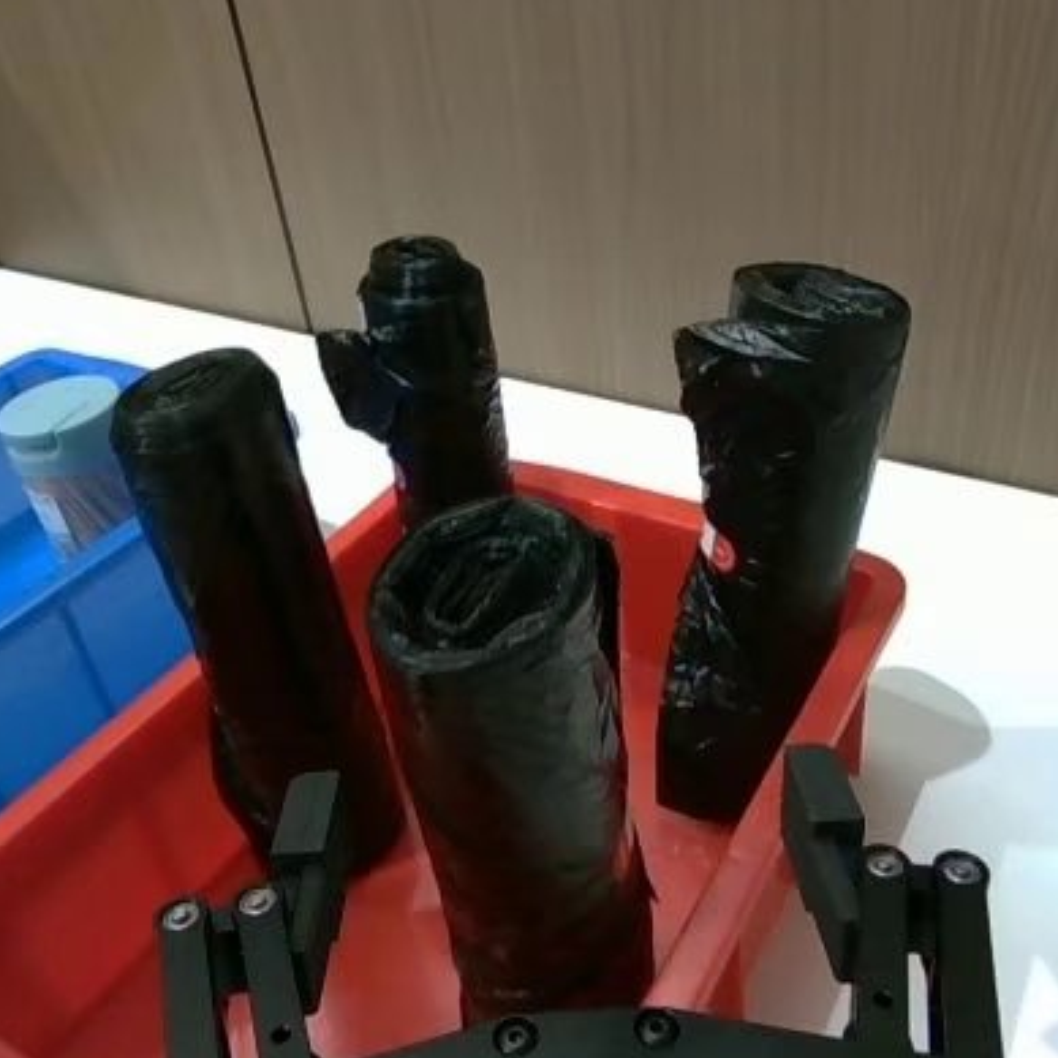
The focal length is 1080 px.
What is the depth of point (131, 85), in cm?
64.4
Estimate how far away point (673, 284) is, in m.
0.512
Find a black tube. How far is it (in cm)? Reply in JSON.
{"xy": [509, 741], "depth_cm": 18.0}
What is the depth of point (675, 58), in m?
0.453
